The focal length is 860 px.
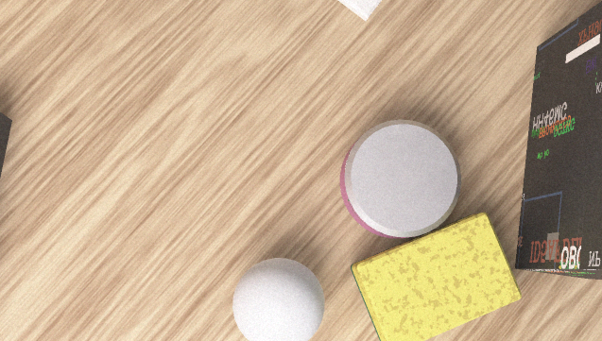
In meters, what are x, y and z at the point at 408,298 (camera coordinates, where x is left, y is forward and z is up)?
(-0.075, 0.603, -0.090)

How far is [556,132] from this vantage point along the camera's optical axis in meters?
0.601

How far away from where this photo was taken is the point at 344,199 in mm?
631

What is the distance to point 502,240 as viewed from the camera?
2.132ft

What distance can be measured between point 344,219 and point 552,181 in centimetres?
15.2

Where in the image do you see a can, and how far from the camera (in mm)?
(400,179), 612 mm

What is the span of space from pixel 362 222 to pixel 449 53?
5.98 inches

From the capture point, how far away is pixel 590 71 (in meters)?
0.556

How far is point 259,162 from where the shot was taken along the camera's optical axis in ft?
2.101

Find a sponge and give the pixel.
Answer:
(436,281)

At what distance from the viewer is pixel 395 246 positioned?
64.0 centimetres

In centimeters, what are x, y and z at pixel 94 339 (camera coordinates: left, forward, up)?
(14.6, 61.6, -12.0)

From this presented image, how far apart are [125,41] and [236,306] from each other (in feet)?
0.707

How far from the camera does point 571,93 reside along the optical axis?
58.3 centimetres

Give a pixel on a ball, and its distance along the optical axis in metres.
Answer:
[278,304], 0.567 metres

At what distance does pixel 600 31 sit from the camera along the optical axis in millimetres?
548
